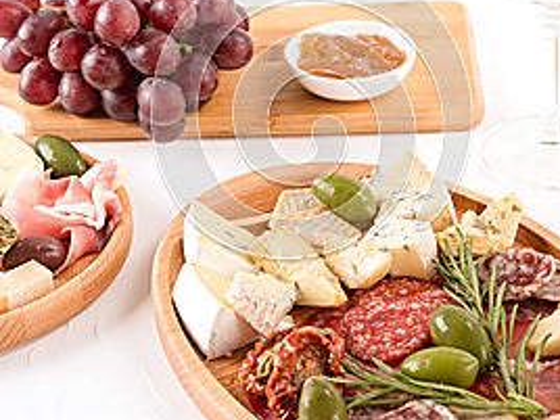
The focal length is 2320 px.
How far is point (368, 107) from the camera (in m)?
1.153
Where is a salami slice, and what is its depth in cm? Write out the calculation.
Position in the image: (391, 318)
Edge pixels: (347, 345), (441, 289)
Apparent span = √((441 − 347)² + (345 − 289)²) = 109 px
True span ≈ 4.5 cm
Depth = focal length × true span / apparent span = 2320 × 4.5 / 109 = 95.8 cm
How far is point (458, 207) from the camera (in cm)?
104.4
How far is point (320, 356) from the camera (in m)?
0.922
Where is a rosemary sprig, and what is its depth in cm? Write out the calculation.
Position in the image: (408, 389)
Edge pixels: (333, 379), (544, 412)
Apparent span = √((544 − 333)² + (412 − 379)²) = 214 px
True span ≈ 8.3 cm
Depth = focal length × true span / apparent span = 2320 × 8.3 / 214 = 90.0 cm
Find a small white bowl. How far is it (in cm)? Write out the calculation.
Position in the image: (352, 82)
Edge pixels: (289, 65), (414, 57)
Apparent span = √((414 − 289)² + (65 − 57)²) = 125 px
True span ≈ 6.3 cm
Depth = focal length × true span / apparent span = 2320 × 6.3 / 125 = 116.9 cm
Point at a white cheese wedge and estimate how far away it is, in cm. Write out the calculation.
Position in the image: (210, 312)
Edge pixels: (182, 266), (232, 350)
Apparent span = √((232 − 182)² + (350 − 266)²) = 98 px
True span ≈ 4.0 cm
Depth = focal length × true span / apparent span = 2320 × 4.0 / 98 = 94.7 cm
